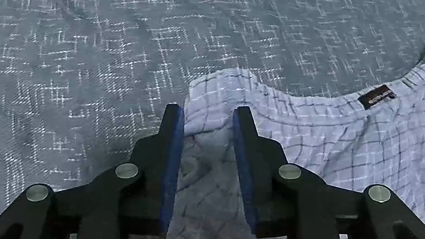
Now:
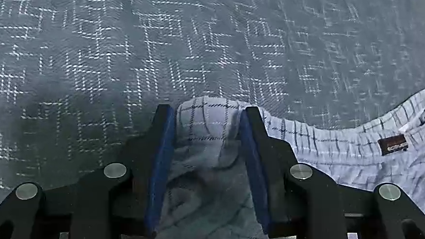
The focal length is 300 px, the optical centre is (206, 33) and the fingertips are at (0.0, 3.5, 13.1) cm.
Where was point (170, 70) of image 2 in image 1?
[180, 69]
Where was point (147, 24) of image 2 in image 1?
[159, 36]
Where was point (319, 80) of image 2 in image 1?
[316, 63]
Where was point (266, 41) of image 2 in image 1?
[261, 36]
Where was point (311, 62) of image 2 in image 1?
[307, 49]
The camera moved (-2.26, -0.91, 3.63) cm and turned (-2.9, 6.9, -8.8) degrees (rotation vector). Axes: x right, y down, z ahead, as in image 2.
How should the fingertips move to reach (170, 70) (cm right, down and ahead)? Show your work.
Same point in image 1: (180, 69)
Lens distortion: small
Without the rotation = (180, 69) rotated by (2.9, -6.9, 8.8) degrees = (139, 47)
Parallax in x = 139 - 170 = -31 px
Pixels from centre = 139 - 206 = -67 px
Depth = (focal length * move right - pixels from centre * move ahead) / parallax = (300 * (-2.26) - (-67) * 3.63) / (-31) = (-678 - (-243.21)) / (-31) = -434.79 / (-31) = 14.0 cm
Right of the camera = (x - centre x) * depth / focal length = (170 - 206) * 14.0 / 300 = -1.7 cm
Down from the camera = (y - centre y) * depth / focal length = (70 - 33) * 14.0 / 300 = 1.7 cm
Offset = (right, down, depth) - fingertips = (-1.7, 1.7, 14.0) - (0.0, 3.5, 13.1) = (-1.7, -1.8, 0.9) cm
Would the fingertips close on that exact spot? maybe
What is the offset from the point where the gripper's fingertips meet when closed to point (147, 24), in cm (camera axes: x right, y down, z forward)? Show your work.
Same point in image 1: (159, 36)
Lens distortion: small
Without the rotation = (159, 36) rotated by (2.9, -6.9, 8.8) degrees = (122, 10)
Parallax in x = 122 - 147 = -25 px
Pixels from centre = 122 - 206 = -84 px
Depth = (focal length * move right - pixels from centre * move ahead) / parallax = (300 * (-2.26) - (-84) * 3.63) / (-25) = (-678 - (-304.92)) / (-25) = -373.08 / (-25) = 14.9 cm
Right of the camera = (x - centre x) * depth / focal length = (147 - 206) * 14.9 / 300 = -2.9 cm
Down from the camera = (y - centre y) * depth / focal length = (24 - 33) * 14.9 / 300 = -0.4 cm
Offset = (right, down, depth) - fingertips = (-2.9, -0.4, 14.9) - (0.0, 3.5, 13.1) = (-2.9, -3.9, 1.8) cm
Would the fingertips close on that exact spot? no
